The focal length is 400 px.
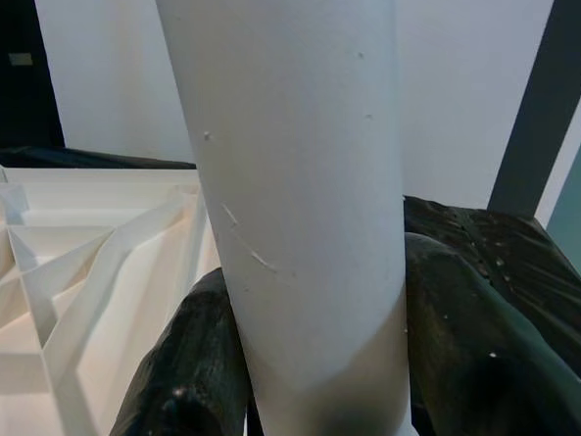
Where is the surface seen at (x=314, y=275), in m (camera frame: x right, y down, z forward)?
(0.004, 0.009, 0.062)

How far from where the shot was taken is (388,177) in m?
0.062

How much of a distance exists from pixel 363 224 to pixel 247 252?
0.019 m

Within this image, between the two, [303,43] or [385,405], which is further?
[385,405]

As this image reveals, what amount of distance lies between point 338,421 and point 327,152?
4.9 cm

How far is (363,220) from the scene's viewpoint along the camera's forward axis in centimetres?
6.2

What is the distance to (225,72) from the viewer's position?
5.5cm

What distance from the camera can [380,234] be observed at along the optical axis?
0.064 m

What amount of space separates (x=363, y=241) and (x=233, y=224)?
0.021 meters

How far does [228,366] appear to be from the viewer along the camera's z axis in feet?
0.214

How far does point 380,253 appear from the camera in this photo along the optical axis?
0.064m

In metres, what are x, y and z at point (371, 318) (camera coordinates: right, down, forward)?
(0.013, 0.017, 0.066)

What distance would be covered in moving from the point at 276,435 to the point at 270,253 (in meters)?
0.041

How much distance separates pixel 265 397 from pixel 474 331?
0.040 m

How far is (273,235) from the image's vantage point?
0.061 meters

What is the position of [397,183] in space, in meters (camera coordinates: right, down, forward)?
(0.017, -0.006, 0.065)

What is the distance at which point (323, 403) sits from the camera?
7.1 centimetres

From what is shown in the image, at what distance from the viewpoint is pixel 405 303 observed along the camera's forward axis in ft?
0.236

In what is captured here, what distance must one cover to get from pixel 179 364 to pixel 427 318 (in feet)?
0.132
